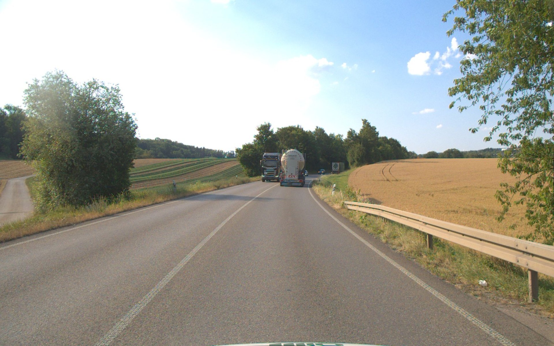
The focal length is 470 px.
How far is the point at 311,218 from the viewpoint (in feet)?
52.5

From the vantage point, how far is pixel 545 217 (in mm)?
11003

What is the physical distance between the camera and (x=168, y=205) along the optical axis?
21.0m

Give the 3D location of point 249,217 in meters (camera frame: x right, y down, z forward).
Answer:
(-1.09, 1.54, 15.83)

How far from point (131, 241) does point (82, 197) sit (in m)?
20.2

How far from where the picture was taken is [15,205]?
42.3 meters

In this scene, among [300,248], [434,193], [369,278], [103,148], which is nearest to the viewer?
[369,278]

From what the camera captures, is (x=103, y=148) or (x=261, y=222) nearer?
(x=261, y=222)

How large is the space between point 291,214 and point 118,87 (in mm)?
20096

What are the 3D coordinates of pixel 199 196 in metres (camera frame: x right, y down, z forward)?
(-4.90, 1.52, 27.90)

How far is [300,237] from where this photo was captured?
36.7 feet

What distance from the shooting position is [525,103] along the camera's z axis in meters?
10.4

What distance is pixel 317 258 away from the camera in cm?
857

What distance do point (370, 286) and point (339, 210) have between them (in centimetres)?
1294

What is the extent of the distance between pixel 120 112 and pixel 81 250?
2377 centimetres

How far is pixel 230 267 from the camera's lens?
25.1 ft

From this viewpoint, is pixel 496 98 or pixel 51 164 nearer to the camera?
pixel 496 98

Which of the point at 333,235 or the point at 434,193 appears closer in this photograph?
the point at 333,235

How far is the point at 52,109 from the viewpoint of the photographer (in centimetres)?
2886

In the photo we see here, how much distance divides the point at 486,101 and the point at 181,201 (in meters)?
15.5

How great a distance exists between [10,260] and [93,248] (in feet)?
5.15

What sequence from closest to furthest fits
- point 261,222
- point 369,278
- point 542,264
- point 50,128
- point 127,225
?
point 542,264
point 369,278
point 127,225
point 261,222
point 50,128

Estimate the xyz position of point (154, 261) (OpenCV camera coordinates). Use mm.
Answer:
(-2148, 1467, 7857)
